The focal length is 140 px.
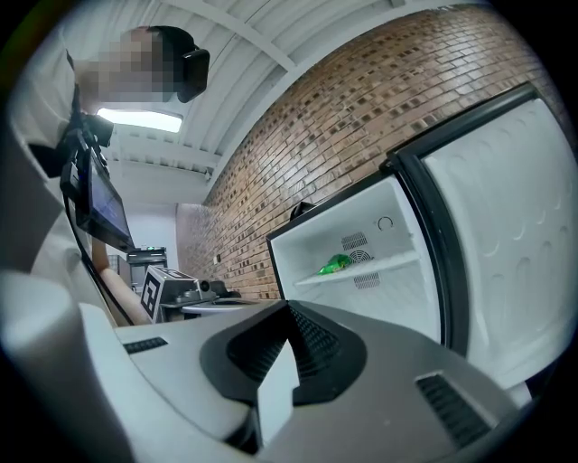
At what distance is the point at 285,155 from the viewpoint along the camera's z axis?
0.863 m

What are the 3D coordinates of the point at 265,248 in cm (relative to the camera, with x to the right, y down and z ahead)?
(-16.0, 12.3, 101.7)

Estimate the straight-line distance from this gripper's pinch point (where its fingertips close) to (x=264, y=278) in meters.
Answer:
0.988

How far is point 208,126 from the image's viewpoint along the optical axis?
4.408ft

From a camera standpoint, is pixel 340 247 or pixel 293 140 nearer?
pixel 340 247

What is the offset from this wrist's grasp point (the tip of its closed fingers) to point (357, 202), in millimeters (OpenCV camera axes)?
(163, -119, 170)

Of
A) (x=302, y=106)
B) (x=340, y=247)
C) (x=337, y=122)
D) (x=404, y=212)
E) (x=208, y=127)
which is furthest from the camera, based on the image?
(x=208, y=127)

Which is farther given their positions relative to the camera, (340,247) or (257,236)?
(257,236)

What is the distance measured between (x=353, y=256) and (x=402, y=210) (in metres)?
0.263

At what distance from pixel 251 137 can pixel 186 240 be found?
3.392 meters

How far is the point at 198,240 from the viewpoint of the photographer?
7.972 feet

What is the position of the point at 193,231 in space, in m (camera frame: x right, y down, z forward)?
(-2.102, -0.022, 2.756)

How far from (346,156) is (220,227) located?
1.531 m

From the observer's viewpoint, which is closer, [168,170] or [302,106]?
[302,106]

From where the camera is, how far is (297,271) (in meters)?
0.460

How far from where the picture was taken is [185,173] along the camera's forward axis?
1857 millimetres

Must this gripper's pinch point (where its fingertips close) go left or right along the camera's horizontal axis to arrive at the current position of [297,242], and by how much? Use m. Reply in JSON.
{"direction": "right", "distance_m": 0.047}

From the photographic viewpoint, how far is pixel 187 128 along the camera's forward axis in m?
1.259

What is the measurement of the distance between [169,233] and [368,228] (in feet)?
18.922

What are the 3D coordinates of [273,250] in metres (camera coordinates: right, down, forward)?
(-0.043, 0.062, 0.439)

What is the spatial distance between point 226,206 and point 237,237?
1.453 ft

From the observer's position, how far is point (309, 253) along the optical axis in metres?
0.532

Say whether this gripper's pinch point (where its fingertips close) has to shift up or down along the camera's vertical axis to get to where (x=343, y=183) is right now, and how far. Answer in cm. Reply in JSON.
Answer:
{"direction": "up", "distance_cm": 29.0}

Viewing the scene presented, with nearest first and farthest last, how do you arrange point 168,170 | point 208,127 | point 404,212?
1. point 404,212
2. point 208,127
3. point 168,170

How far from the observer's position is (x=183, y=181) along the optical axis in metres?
1.825

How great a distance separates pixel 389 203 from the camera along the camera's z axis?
1.006 feet

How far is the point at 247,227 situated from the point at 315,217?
940mm
